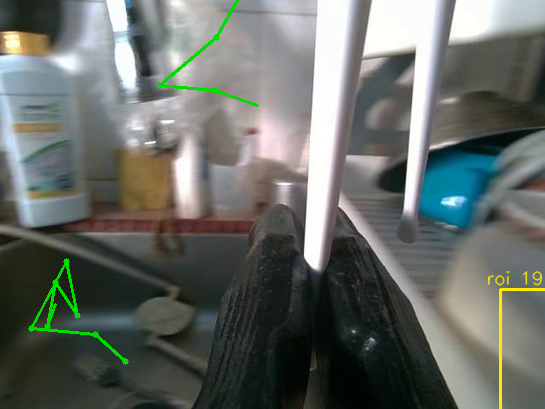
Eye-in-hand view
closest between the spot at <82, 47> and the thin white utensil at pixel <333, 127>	The thin white utensil at pixel <333, 127>
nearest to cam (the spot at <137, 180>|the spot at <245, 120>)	The spot at <245, 120>
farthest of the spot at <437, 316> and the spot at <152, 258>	The spot at <152, 258>
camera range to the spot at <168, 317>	47.4 cm
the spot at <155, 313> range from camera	47.4 cm
